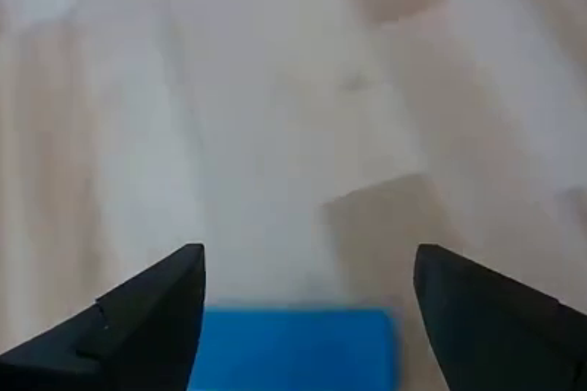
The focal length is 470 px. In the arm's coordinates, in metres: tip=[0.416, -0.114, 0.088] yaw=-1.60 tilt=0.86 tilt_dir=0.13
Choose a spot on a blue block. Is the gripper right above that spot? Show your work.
Blue block: pixel (294, 353)
Where the gripper would land: (329, 325)
Offset right in the picture ~ -0.012 m
Offset up in the picture ~ -0.008 m
Picture right, in the arm's axes = (cos(yaw), sin(yaw)) = (cos(-1.60), sin(-1.60)) = (-0.029, -1.000)
Picture up, in the arm's axes = (-sin(yaw), cos(yaw)) = (1.000, -0.029)
Move = offset right * picture right + offset up * picture up = -0.012 * (-0.029, -1.000) + (-0.008) * (1.000, -0.029) = (-0.008, 0.012) m
New position = tip + move = (0.416, -0.114) + (-0.008, 0.012) = (0.408, -0.102) m
Length of the move = sqrt((-0.008)**2 + 0.012**2) = 0.014 m
Lined up (within 0.02 m)? 0.014 < 0.02, so yes
